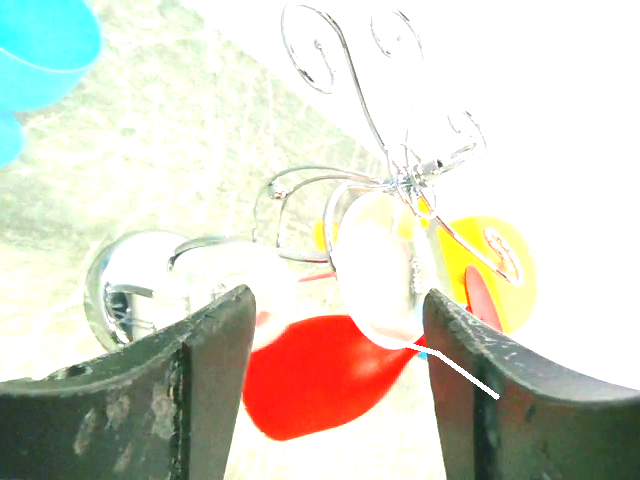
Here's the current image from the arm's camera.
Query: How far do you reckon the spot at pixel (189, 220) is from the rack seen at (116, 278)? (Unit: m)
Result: 0.129 m
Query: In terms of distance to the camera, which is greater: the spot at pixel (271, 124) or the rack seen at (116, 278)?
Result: the spot at pixel (271, 124)
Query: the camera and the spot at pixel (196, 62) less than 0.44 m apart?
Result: no
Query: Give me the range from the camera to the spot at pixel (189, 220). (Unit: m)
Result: 0.533 m
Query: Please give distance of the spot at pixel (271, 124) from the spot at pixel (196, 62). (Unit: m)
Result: 0.141 m
